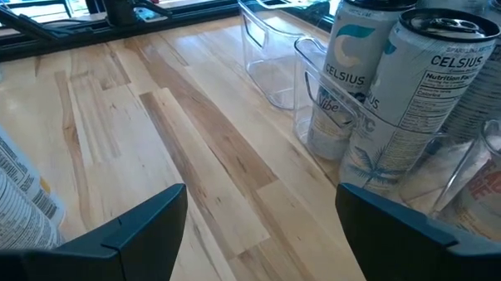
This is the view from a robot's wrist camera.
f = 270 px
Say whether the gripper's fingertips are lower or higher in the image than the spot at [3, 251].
higher

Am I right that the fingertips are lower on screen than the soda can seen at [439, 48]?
yes

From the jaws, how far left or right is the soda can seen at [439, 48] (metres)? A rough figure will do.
right by 0.11 m

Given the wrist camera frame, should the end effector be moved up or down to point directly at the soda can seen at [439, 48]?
up

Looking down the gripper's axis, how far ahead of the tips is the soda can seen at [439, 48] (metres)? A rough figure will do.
0.08 m

